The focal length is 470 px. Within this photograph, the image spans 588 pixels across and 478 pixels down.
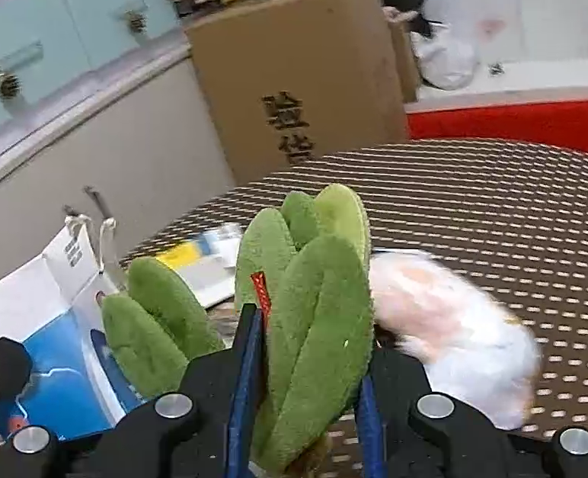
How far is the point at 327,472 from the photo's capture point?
217mm

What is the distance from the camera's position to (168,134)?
3.693 feet

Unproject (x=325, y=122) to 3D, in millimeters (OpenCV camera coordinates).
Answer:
(78, -289, 1146)

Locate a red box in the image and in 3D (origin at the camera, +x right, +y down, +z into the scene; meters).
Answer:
(524,119), at (0.690, -0.348, 1.258)

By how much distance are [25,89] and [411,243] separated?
2.914 ft

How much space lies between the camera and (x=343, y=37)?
1000 mm

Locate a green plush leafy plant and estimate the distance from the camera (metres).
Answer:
(311,309), 0.099 metres

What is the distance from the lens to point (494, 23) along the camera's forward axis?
4.666 ft

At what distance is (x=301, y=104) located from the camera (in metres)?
1.137

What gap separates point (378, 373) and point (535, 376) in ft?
0.583

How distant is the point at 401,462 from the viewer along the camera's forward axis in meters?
0.071

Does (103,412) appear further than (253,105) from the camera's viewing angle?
No

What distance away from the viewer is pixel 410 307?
0.239m

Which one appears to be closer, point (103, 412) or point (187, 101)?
point (103, 412)

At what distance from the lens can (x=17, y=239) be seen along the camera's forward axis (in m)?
0.767

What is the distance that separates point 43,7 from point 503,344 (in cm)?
108.1

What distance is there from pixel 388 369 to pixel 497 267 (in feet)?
0.779

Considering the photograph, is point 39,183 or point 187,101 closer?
point 39,183

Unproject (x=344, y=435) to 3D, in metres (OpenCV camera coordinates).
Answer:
(0.026, 0.104, 0.233)
